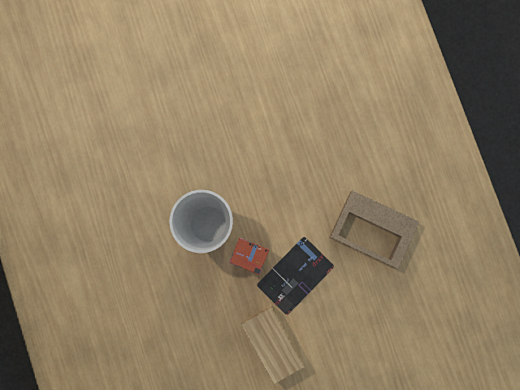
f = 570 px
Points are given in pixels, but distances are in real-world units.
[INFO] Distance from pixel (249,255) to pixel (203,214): 12 centimetres
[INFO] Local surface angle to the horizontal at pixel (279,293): 0 degrees
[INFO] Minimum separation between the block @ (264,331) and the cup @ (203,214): 10 centimetres
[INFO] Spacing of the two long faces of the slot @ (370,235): 3 centimetres
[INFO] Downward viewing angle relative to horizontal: 85 degrees
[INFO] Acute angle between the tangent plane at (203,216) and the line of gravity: 90 degrees
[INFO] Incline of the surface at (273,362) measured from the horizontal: 0 degrees
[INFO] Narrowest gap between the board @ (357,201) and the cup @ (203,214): 12 centimetres
